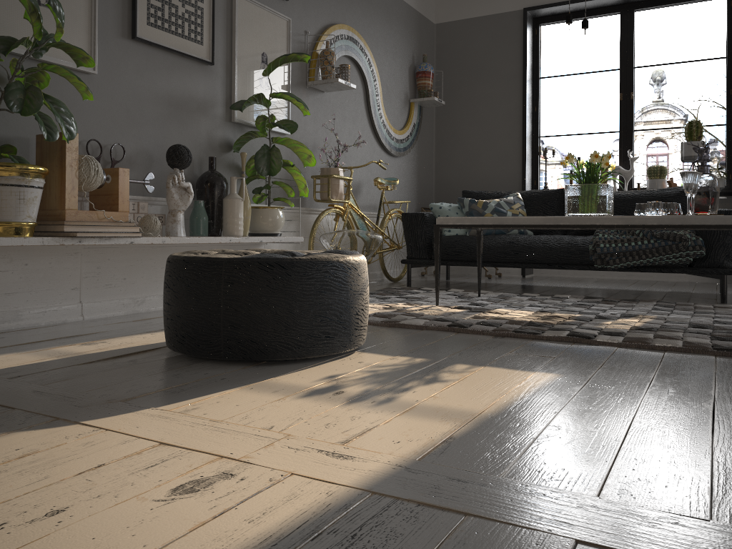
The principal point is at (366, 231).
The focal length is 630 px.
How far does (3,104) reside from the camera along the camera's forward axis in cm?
265

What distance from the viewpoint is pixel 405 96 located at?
238 inches

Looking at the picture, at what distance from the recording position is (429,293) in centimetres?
421

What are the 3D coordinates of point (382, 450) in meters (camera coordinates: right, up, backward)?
(0.03, -0.42, -1.21)

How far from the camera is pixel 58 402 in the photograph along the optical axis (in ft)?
4.98

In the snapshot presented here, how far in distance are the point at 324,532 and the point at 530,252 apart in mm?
3757

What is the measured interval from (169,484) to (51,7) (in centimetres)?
191

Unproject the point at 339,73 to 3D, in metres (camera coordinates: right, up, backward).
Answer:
(-0.19, 1.13, -4.53)

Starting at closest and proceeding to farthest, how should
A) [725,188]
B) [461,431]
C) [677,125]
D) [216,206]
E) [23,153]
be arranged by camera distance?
[461,431], [23,153], [216,206], [725,188], [677,125]

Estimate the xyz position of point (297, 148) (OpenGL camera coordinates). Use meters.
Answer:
(-0.43, 0.52, -4.00)

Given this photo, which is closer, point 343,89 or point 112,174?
point 112,174

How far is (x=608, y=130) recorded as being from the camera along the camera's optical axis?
1378 inches

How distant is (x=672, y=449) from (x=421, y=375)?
0.76m

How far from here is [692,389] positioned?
1.70 m

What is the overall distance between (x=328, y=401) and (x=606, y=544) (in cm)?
82

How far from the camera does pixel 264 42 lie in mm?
4121

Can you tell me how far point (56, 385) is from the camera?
1.69m

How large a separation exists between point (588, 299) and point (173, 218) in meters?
2.50

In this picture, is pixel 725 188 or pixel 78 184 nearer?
pixel 78 184

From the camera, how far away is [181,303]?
6.67ft

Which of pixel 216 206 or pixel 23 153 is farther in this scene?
pixel 216 206

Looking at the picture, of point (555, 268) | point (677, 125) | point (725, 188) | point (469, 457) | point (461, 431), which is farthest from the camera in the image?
point (677, 125)

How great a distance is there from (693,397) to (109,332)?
214 centimetres
